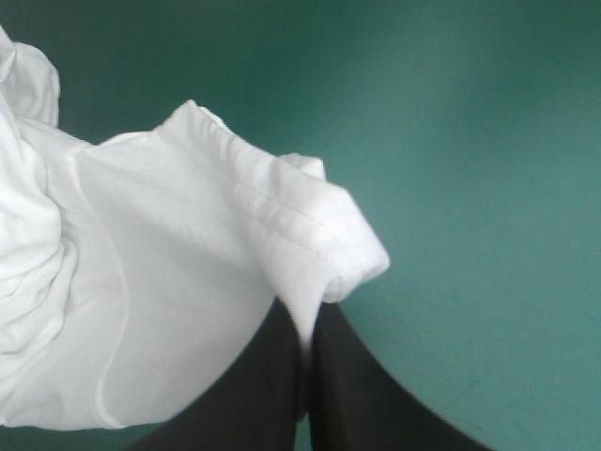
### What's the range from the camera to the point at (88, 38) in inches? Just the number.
12

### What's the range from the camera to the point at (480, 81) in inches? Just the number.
12

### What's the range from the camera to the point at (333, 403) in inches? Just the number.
3

